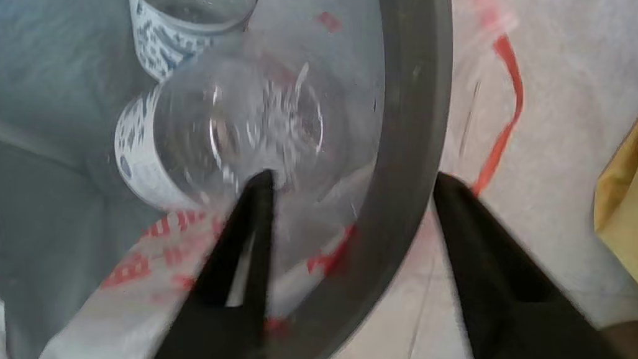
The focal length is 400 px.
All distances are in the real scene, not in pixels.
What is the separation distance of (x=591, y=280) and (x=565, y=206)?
4.28 inches

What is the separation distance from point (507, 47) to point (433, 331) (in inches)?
12.70

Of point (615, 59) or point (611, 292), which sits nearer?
point (615, 59)

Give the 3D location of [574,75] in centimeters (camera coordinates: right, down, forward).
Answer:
(24.8, -10.0, 38.1)

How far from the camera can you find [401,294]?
0.451m

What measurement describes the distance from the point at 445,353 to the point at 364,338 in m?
0.103

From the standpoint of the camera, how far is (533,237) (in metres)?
0.434

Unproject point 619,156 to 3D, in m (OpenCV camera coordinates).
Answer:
(0.307, -0.024, 0.397)

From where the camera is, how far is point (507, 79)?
15.01 inches

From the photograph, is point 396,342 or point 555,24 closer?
point 555,24

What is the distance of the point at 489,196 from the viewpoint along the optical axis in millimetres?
417

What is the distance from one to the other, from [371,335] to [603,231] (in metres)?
0.277

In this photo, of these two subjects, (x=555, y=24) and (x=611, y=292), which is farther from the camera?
(x=611, y=292)

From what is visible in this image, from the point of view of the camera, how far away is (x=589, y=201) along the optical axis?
42.3 cm

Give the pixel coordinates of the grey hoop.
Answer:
(413, 128)

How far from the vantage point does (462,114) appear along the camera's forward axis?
0.395 m

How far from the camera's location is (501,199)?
0.419m

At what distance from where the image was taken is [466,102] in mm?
388
